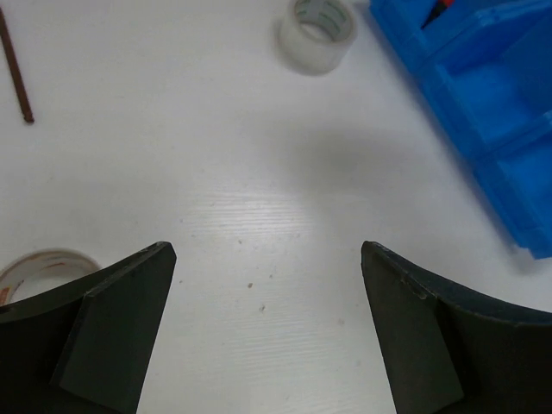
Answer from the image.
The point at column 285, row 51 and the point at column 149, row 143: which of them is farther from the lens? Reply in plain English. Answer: The point at column 285, row 51 lies farther out.
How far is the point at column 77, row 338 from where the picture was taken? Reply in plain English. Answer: Its depth is about 8.0cm.
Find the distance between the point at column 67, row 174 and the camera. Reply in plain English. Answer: Roughly 33.2cm.
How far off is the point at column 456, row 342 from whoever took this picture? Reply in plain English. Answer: Somewhere near 6.9cm.
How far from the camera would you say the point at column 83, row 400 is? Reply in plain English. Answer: The point at column 83, row 400 sits about 8.3cm away.
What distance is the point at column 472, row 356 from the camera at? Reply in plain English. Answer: 6.4cm.
